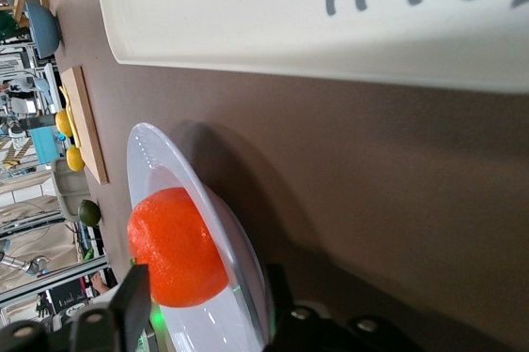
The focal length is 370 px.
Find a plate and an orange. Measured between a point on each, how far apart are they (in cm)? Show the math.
Plate: pixel (219, 334), depth ≈ 26.5 cm
Orange: pixel (168, 235), depth ≈ 19.8 cm
Difference in the image plane ≈ 9.3 cm
Depth difference = 26.5 - 19.8 = 6.7 cm
Distance = sqrt(difference in the image plane^2 + depth difference^2) = sqrt(9.3^2 + 6.7^2) = 11.5 cm
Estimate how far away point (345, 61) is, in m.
0.11
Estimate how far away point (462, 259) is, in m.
0.10
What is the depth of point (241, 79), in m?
0.18
